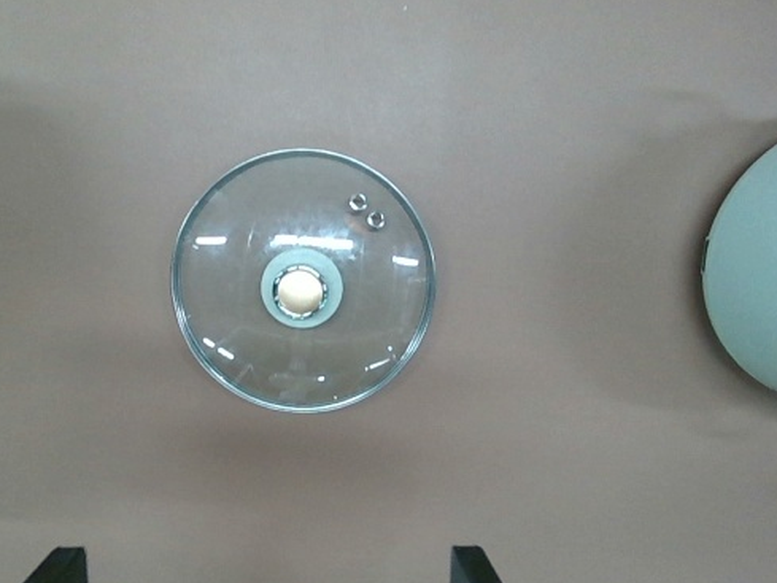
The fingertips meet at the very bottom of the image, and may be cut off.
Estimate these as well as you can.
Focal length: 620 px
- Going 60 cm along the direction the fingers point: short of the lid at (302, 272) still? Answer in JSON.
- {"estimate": false}
